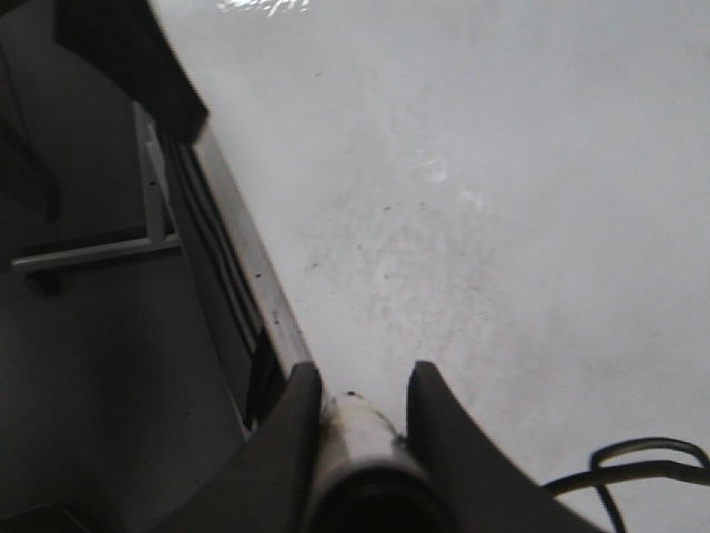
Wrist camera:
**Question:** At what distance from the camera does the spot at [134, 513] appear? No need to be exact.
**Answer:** around 100 cm

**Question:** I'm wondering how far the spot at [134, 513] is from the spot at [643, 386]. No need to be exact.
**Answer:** around 104 cm

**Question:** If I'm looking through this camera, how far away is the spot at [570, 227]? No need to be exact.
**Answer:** around 25 cm

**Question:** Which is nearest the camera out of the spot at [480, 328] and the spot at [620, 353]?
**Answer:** the spot at [620, 353]

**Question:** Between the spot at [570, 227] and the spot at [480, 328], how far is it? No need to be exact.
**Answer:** around 6 cm

